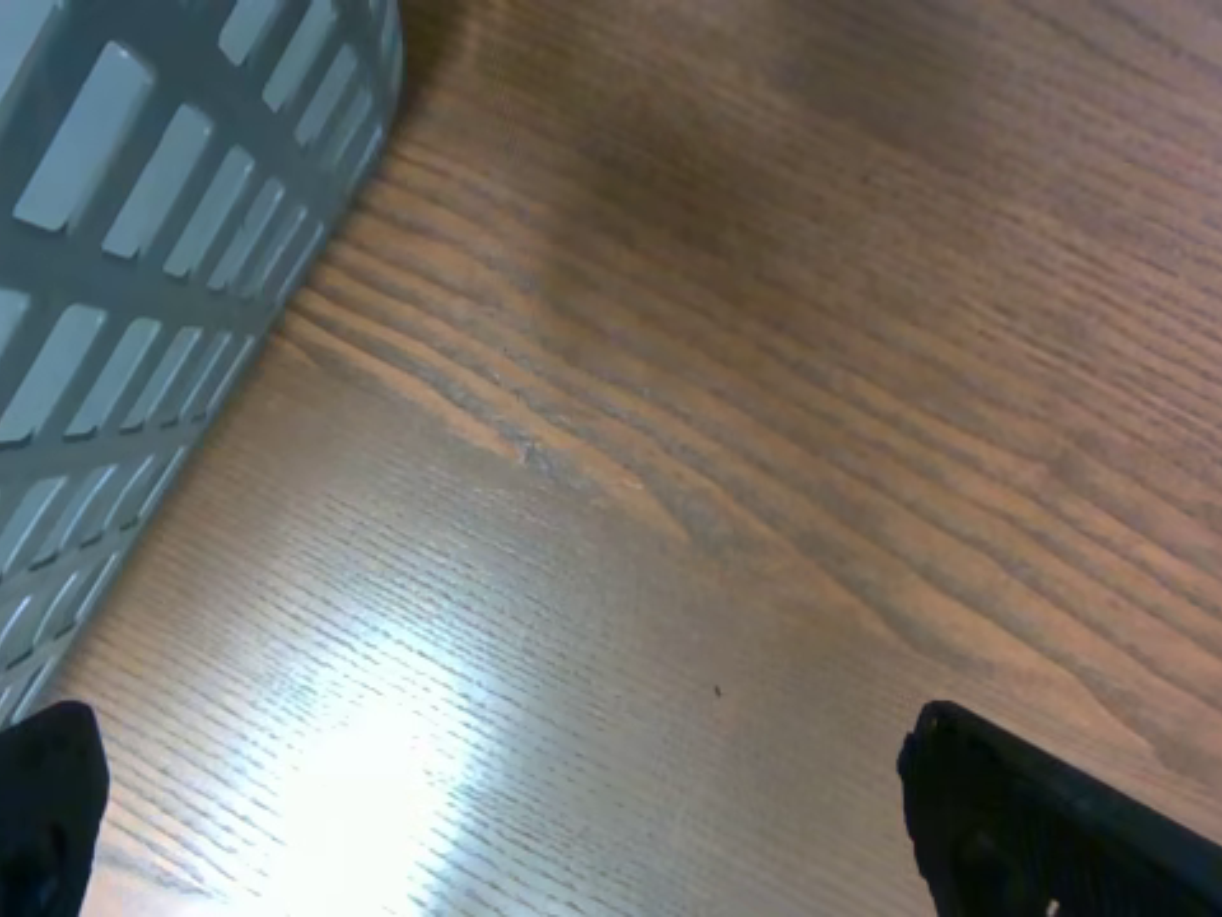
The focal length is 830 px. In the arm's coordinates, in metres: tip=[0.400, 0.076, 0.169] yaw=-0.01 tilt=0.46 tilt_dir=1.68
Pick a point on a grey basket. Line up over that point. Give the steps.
Grey basket: pixel (11, 189)
Spot straight below the gripper: (524, 560)
Gap right in the picture ≈ -0.062 m
Gap up in the picture ≈ 0.067 m
Picture right, in the arm's axes = (cos(yaw), sin(yaw)) = (cos(-0.01), sin(-0.01)) = (1.000, -0.010)
Picture up, in the arm's axes = (-sin(yaw), cos(yaw)) = (0.010, 1.000)
Move = gap right × picture right + gap up × picture up = -0.062 × (1.000, -0.010) + 0.067 × (0.010, 1.000) = (-0.061, 0.068) m
New position = tip + move = (0.400, 0.076) + (-0.061, 0.068) = (0.339, 0.144) m
Distance to move = √((-0.061)² + 0.068²) = 0.091 m
Lined up before moving (within 0.02 m)? 0.091 ≥ 0.02, so no
